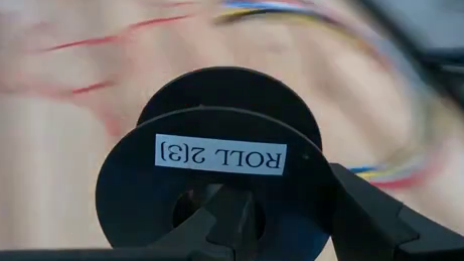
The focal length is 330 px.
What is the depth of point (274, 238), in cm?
9.6
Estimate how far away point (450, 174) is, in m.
0.31
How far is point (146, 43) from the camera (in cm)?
34.4
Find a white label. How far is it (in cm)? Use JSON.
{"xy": [183, 152], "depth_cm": 8.6}
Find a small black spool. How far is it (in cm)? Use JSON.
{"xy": [141, 188], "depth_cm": 9.0}
